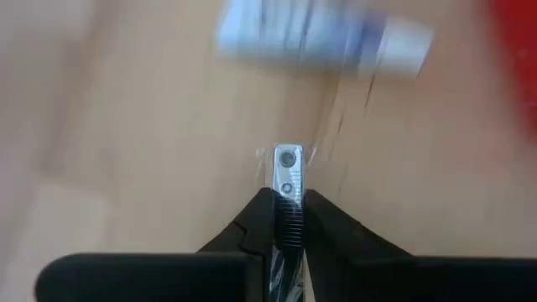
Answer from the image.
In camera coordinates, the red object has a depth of 12.2 centimeters.
